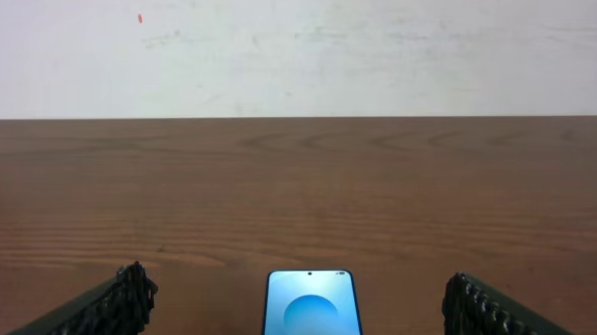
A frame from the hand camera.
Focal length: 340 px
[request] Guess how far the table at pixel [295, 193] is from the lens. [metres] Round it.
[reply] That's 0.42 metres.
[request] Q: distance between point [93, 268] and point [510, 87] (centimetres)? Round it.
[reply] 70 centimetres
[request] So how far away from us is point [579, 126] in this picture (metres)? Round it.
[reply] Looks like 0.61 metres.
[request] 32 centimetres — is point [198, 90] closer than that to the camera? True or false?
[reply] False.
